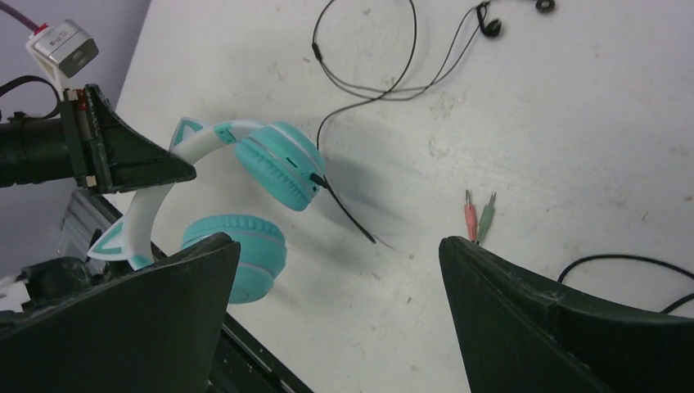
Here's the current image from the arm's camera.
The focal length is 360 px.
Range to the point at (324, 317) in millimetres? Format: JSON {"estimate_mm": 404}
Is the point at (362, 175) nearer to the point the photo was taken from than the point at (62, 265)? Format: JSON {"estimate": true}
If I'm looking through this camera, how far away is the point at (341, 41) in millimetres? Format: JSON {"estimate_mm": 424}
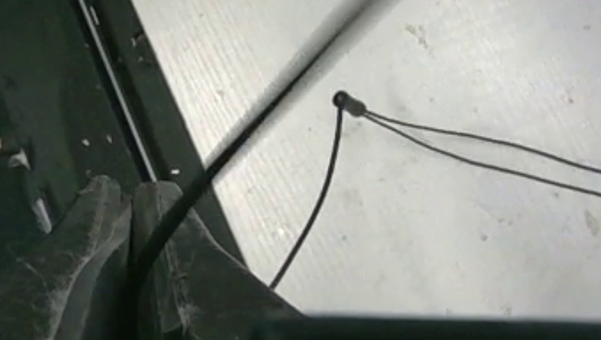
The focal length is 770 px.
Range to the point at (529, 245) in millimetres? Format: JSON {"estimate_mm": 387}
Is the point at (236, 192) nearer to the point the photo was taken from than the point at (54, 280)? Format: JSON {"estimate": false}
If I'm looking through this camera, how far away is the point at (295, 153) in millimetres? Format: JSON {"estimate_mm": 406}
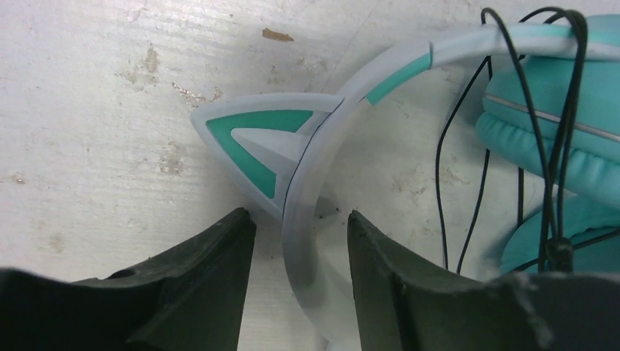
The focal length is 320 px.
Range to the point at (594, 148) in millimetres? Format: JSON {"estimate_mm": 88}
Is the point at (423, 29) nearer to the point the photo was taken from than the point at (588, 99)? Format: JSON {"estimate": false}
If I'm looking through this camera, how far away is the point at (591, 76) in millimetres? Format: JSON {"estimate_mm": 88}
